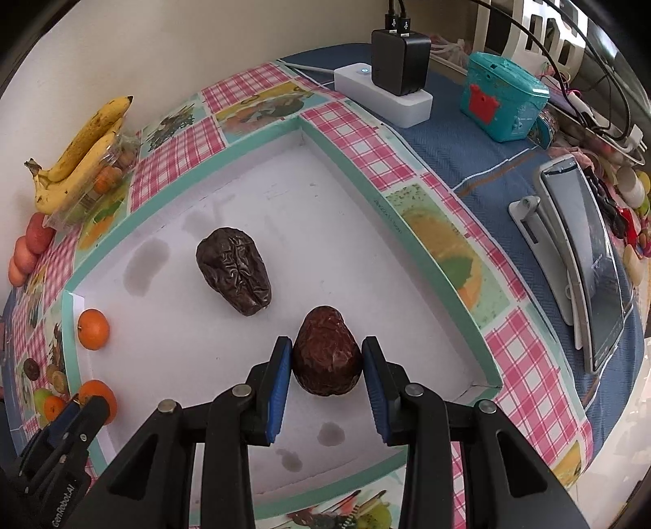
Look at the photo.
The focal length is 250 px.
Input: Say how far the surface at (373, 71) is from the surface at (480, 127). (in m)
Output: 0.130 m
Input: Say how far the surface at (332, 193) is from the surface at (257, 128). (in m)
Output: 0.118 m
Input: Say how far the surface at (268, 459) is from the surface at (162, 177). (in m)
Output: 0.272 m
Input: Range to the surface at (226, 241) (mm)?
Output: 133 mm
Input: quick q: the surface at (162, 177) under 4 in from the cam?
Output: no
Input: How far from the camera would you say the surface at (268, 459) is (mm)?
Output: 120 mm
